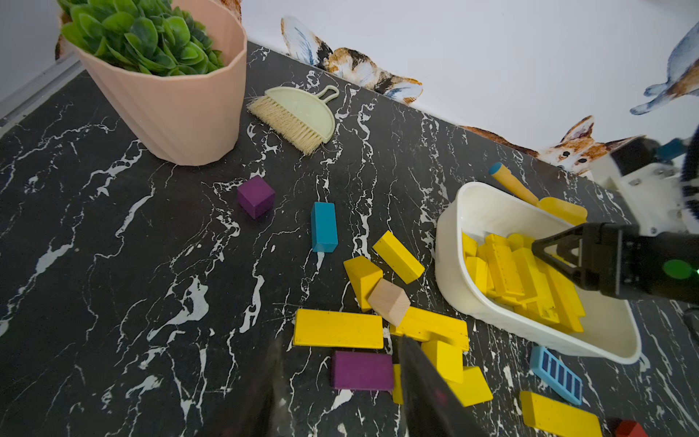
Q: I need the offset from my fingertips to the yellow cube at 445,355 along my own left/right, up/down and forward/back axes.
A: The move is 0.103 m to the right, 0.141 m down and 0.095 m forward.
Q: How far is the yellow bar at 324,328 beyond where the jaws currently end, along the gripper axis?
A: Still 0.102 m.
Q: How do I get my jaws over to the purple block at 362,370? Need all three directions.
A: To get to the purple block at 362,370: 0.019 m to the right, 0.140 m down and 0.080 m forward.
Q: How far is the white tray at 484,211 laterally from where the fingertips are?
A: I'd say 0.207 m to the right.
Q: How much reach is still needed along the approach axis to get level with the white tray at 484,211?
A: 0.255 m from the fingertips.
Q: Side of the yellow bar at 324,328 with respect to the end effector: left or right?
A: My answer: left.
Q: What is the remaining forward travel for the fingers to reach the tan cube at 389,301?
A: That'd be 0.120 m.
